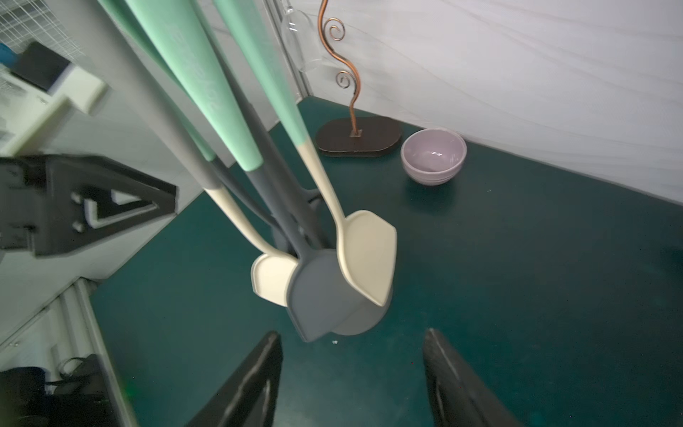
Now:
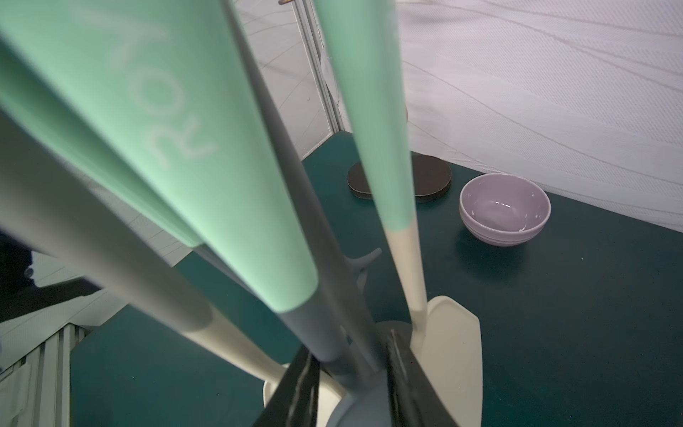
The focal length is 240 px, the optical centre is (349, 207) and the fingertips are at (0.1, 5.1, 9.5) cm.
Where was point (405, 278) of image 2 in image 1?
[316, 179]
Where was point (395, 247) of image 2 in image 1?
[305, 158]
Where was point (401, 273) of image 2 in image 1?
[313, 174]
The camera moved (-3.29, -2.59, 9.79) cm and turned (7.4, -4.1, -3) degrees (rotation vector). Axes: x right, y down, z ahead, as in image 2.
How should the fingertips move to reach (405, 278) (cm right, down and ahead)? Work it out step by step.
Same point in image 1: (316, 179)
Lens distortion: small, but non-square pixels can throw off triangulation
Estimated depth ≈ 9.4 cm
Right of the camera ≈ 2.2 cm
Down from the camera ≈ 2.6 cm
From the fingertips = (right, down, depth) - fingertips = (2.2, 2.6, 9.4) - (0.1, 5.1, 9.5) = (2.1, -2.5, -0.1) cm
Between the fingers? no
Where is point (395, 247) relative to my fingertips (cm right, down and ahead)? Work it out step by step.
Same point in image 1: (305, 158)
Lens distortion: small
With the camera's turn undone = (305, 158) rotated by (-7.4, 4.1, 3) degrees = (325, 188)
Shift in x = 325 - 395 = -70 px
Pixels from centre = 325 - 349 = -24 px
Depth = (focal length × move right - pixels from centre × move ahead) / shift = (240 × (-3.29) - (-24) × 9.79) / (-70) = (-789.6 - (-234.96)) / (-70) = -554.64 / (-70) = 7.9 cm
Right of the camera = (x - centre x) × depth / focal length = (395 - 349) × 7.9 / 240 = 1.5 cm
Down from the camera = (y - centre y) × depth / focal length = (247 - 207) × 7.9 / 240 = 1.3 cm
From the fingertips = (right, down, depth) - fingertips = (1.5, 1.3, 7.9) - (0.1, 5.1, 9.5) = (1.4, -3.8, -1.6) cm
Between the fingers? no
